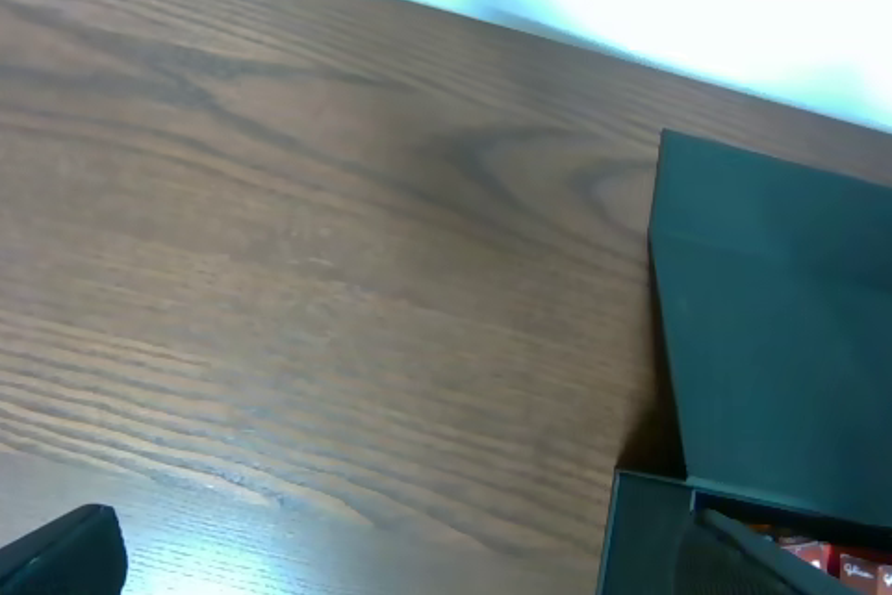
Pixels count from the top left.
Q: How far must the jaws travel forward to reach the level of the lid (mm)? No need to be exact. Say it as you would aloud.
A: two hundred thirteen millimetres
Q: Should the end effector go left or right so it's aligned with the lid?
A: right
